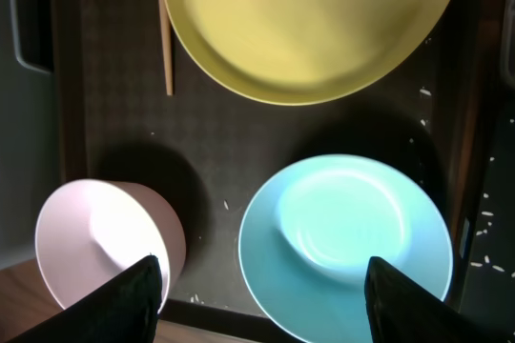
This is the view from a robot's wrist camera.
Please say if the light-blue bowl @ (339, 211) is on the left or right of the tool. Answer in a sentence.
I'd say right.
What is the depth gap between the gripper fingertips and the light-blue bowl, along the approach direction only? Roughly is fine. Tell me briefly.
Approx. 11 centimetres.
Sideways move to line up with the round yellow plate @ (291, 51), please. Roughly is fine. Reply in plain English.
2 centimetres to the right to line up with the round yellow plate.
How far forward of the tool tip is the round yellow plate, along the tool axis? Roughly is fine. Tell me briefly.
About 15 centimetres.
